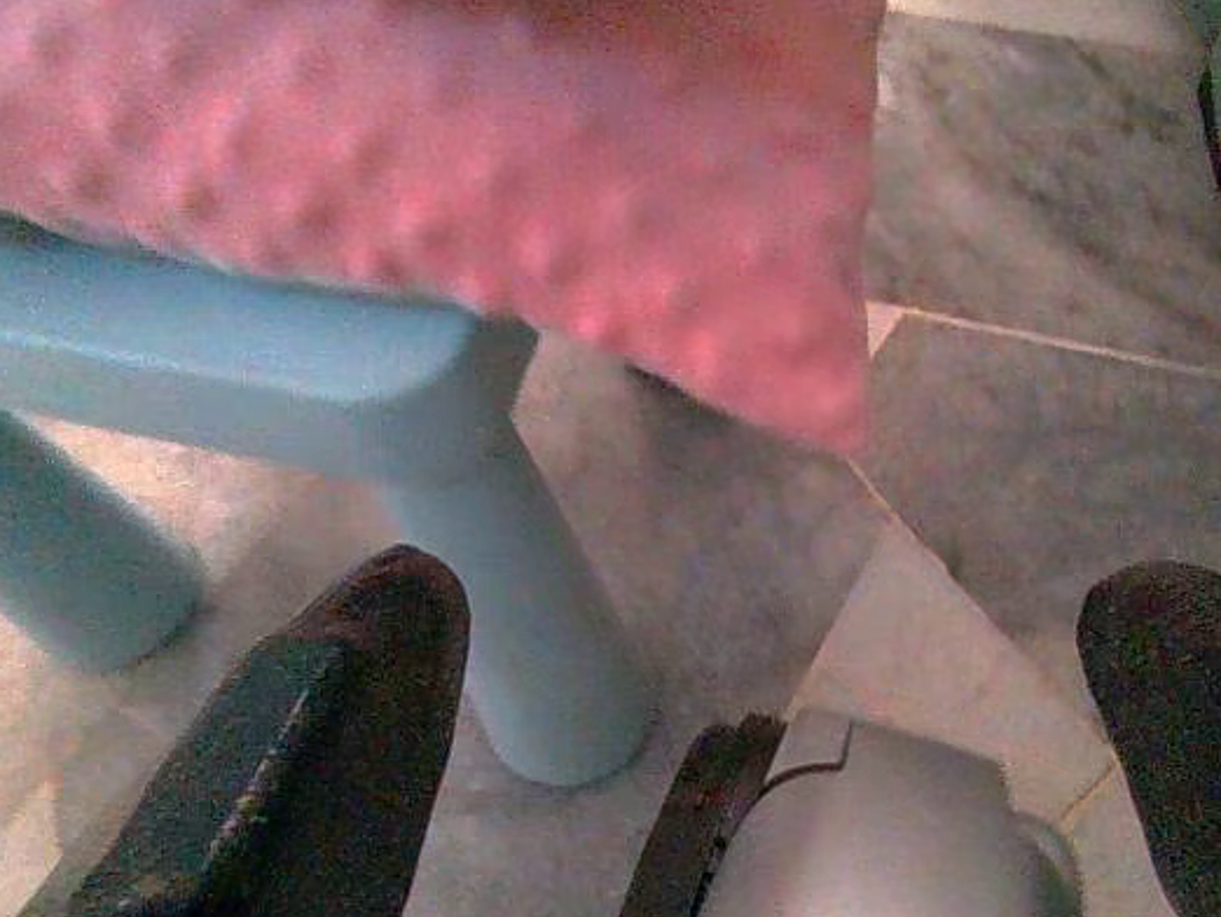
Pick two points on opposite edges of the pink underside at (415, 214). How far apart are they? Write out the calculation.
Actual size ≈ 19.1 cm
Edge pixels: (22, 214), (864, 214)
Size in the image = 864 - 22 = 842 px
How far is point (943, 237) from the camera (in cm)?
68.6
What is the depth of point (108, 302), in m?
0.239
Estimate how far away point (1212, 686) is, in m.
0.078
